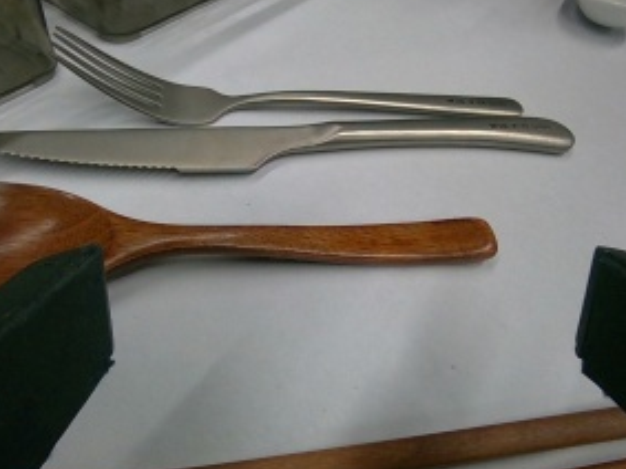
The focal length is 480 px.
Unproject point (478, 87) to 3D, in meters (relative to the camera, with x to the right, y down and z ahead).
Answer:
(0.078, -0.069, 0.225)

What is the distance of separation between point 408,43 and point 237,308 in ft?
0.567

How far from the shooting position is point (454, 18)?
10.44 inches

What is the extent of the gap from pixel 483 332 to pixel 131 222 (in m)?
0.107

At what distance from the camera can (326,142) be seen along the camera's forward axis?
0.583ft

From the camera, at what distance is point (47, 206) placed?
13.0 centimetres

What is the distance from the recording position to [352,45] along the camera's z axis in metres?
0.231

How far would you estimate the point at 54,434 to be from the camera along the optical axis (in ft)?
0.221

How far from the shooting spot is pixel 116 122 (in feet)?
0.561

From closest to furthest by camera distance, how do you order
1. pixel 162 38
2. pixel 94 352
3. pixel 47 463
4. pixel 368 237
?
1. pixel 94 352
2. pixel 47 463
3. pixel 368 237
4. pixel 162 38

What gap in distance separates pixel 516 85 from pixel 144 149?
0.579 ft

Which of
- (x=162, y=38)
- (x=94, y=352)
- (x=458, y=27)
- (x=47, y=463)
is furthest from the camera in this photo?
(x=458, y=27)

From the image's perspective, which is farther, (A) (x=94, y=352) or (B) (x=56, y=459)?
(B) (x=56, y=459)

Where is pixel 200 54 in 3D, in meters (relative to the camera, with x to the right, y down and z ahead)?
(-0.049, -0.079, 0.206)

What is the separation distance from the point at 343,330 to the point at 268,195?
0.176ft

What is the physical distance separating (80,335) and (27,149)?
0.107m

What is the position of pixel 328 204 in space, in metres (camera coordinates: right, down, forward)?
(0.005, -0.010, 0.164)

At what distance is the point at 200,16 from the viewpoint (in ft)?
0.740

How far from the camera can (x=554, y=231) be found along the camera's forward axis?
17.4cm

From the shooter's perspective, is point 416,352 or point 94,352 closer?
point 94,352

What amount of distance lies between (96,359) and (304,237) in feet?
0.257

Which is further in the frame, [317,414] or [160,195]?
[160,195]

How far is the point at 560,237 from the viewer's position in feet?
0.566
